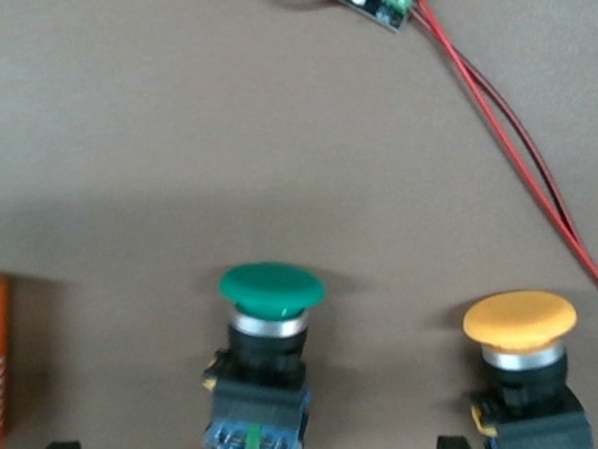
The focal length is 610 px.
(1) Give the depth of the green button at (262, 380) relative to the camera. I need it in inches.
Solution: The green button at (262, 380) sits about 8.7 inches away.
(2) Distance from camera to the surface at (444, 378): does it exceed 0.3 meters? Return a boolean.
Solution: false
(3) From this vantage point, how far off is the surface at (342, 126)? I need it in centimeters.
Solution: I'd estimate 23.3 centimeters.
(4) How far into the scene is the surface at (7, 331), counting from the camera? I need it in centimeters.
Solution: It's roughly 25.6 centimeters from the lens.
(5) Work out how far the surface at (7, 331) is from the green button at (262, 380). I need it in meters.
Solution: It's about 0.115 meters.
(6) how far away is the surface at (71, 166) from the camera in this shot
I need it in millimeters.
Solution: The surface at (71, 166) sits about 243 millimeters away.
